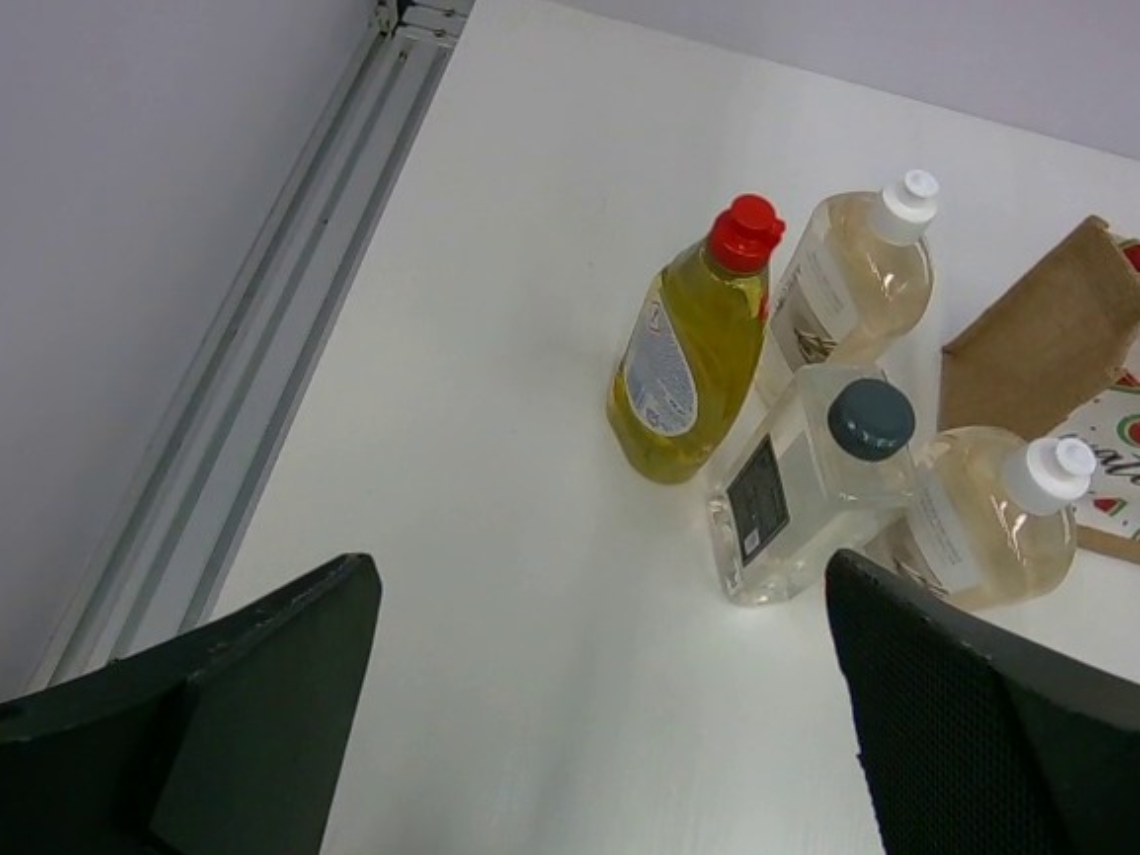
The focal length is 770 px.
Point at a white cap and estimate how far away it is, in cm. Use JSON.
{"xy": [903, 208], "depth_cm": 38.8}
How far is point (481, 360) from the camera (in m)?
0.527
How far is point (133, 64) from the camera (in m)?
0.409
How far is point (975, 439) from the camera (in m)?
0.372
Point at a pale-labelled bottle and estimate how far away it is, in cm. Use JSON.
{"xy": [854, 287], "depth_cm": 41.7}
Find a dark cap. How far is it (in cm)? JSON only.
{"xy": [868, 415], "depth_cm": 33.1}
